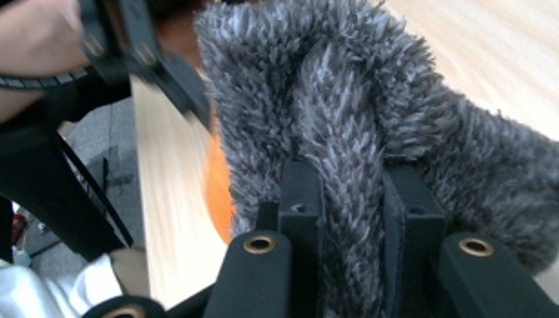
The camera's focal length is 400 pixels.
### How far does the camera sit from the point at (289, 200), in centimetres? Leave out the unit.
7.8

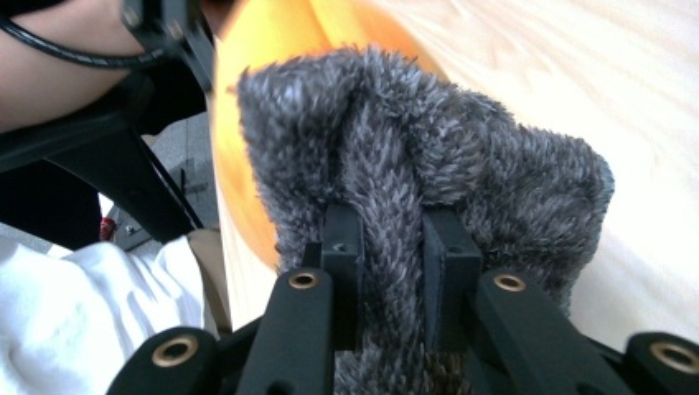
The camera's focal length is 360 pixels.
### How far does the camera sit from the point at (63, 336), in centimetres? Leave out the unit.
28.1

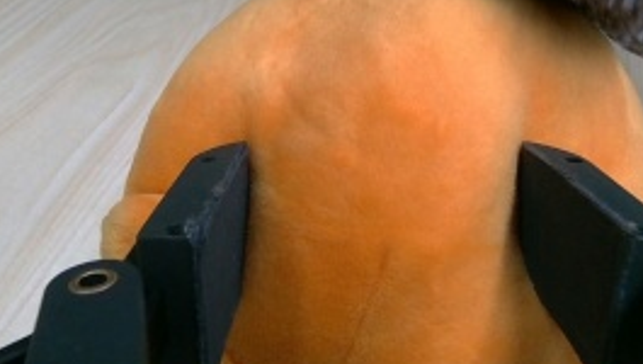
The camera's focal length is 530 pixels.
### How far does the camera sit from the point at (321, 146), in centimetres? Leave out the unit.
9.1

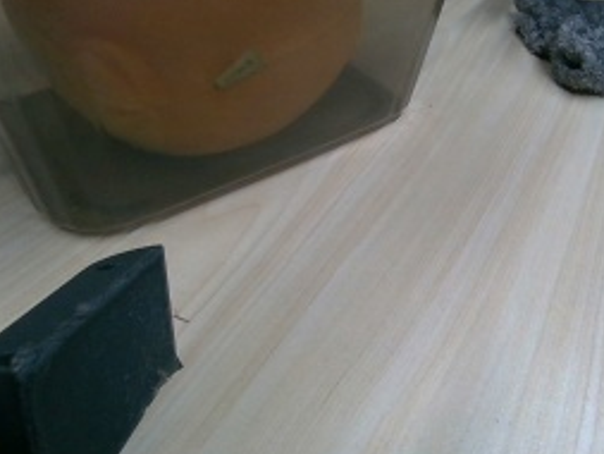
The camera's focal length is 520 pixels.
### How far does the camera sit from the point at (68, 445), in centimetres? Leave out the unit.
6.5

